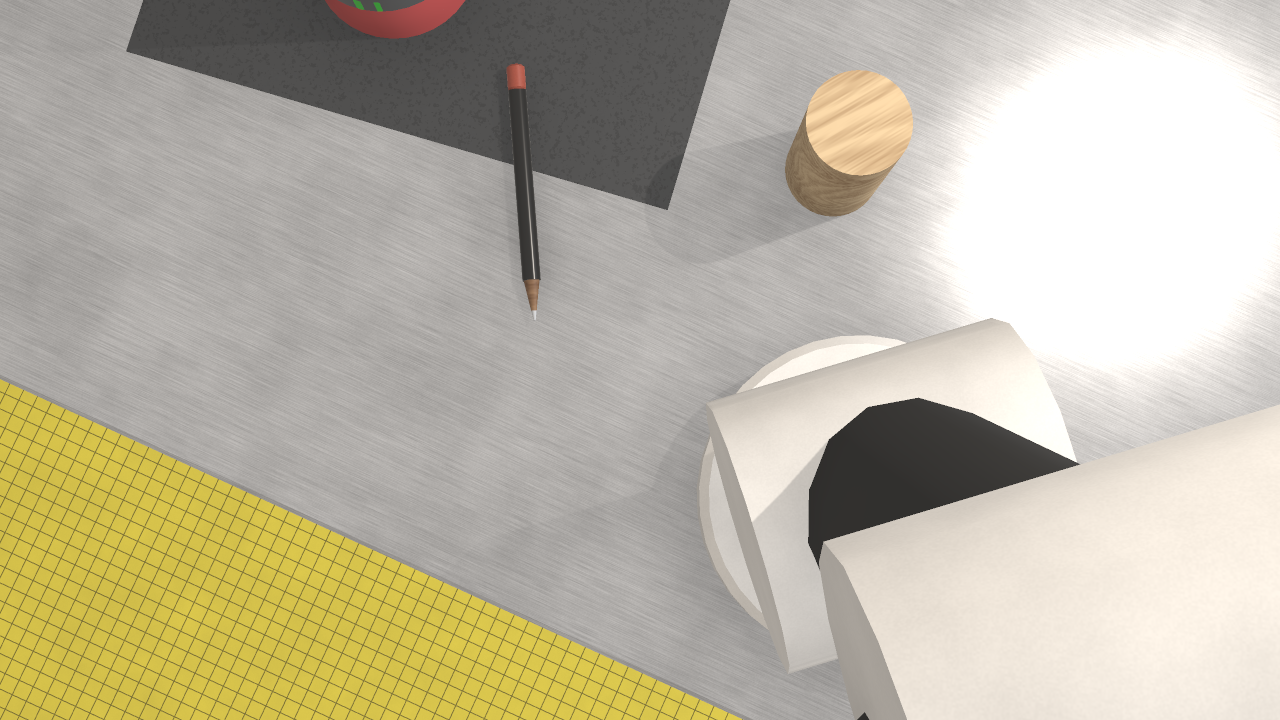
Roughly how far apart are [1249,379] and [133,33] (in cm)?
53.2

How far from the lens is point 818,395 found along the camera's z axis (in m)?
0.585

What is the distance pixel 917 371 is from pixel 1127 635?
0.278 metres

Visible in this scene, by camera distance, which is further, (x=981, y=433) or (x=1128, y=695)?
(x=981, y=433)

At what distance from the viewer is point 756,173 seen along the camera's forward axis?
0.735m

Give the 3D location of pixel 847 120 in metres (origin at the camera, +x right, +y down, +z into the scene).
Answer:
(0.083, -0.096, 0.647)

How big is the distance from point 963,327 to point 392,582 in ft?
2.924

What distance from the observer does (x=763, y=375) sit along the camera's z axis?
2.270ft

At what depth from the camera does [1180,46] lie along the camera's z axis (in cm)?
74.2

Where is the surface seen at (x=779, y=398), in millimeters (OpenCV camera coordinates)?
(51, 14, 588)

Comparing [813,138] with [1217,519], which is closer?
[1217,519]

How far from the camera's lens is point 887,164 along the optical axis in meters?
0.645

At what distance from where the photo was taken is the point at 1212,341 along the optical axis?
0.728 m

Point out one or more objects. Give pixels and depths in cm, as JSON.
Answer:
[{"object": "cylinder", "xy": [848, 142], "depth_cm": 64.6}]

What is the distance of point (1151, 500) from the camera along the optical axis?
33.0 centimetres

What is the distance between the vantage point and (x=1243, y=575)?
0.313 meters

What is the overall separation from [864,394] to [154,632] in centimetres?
99.6

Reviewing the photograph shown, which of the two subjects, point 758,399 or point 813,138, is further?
point 813,138
